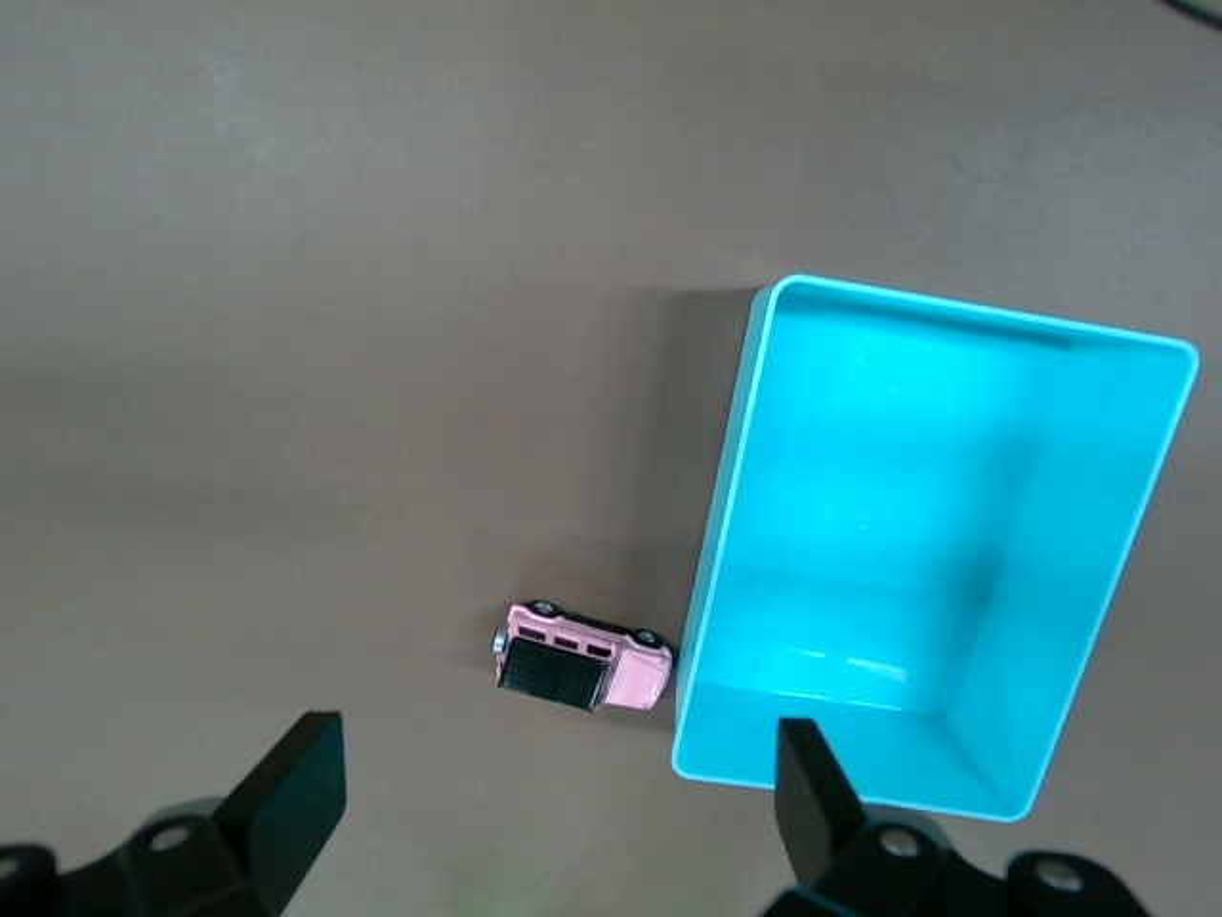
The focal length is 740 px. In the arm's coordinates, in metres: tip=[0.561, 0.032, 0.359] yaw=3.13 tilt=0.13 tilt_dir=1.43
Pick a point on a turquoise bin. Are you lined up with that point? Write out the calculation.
Turquoise bin: at (718, 556)
Going straight down, the gripper lands at: (603, 418)
Gap right in the picture ~ 0.068 m
Gap up in the picture ~ -0.058 m
Picture right, in the arm's axes = (cos(yaw), sin(yaw)) = (cos(3.13), sin(3.13)) = (-1.000, 0.012)
Picture up, in the arm's axes = (-sin(yaw), cos(yaw)) = (-0.012, -1.000)
Move = gap right * picture right + gap up * picture up = 0.068 * (-1.000, 0.012) + (-0.058) * (-0.012, -1.000) = (-0.067, 0.059) m
Goal = tip + move = (0.561, 0.032) + (-0.067, 0.059) = (0.494, 0.091) m
Distance to move = sqrt((-0.067)**2 + 0.059**2) = 0.089 m
Lined up (within 0.02 m)? 0.089 >= 0.02, so no
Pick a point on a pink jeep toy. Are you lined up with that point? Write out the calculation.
Pink jeep toy: at (583, 660)
Going straight down, the gripper lands at: (603, 418)
Gap right in the picture ~ -0.016 m
Gap up in the picture ~ -0.165 m
Picture right, in the arm's axes = (cos(yaw), sin(yaw)) = (cos(3.13), sin(3.13)) = (-1.000, 0.012)
Picture up, in the arm's axes = (-sin(yaw), cos(yaw)) = (-0.012, -1.000)
Move = gap right * picture right + gap up * picture up = -0.016 * (-1.000, 0.012) + (-0.165) * (-0.012, -1.000) = (0.018, 0.165) m
Goal = tip + move = (0.561, 0.032) + (0.018, 0.165) = (0.579, 0.197) m
Distance to move = sqrt(0.018**2 + 0.165**2) = 0.166 m
Lined up (within 0.02 m)? 0.166 >= 0.02, so no
